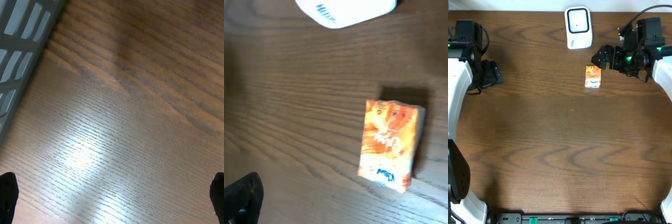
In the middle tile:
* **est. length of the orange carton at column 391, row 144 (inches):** 2.9
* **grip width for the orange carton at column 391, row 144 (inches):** 1.9
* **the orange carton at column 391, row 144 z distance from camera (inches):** 6.8
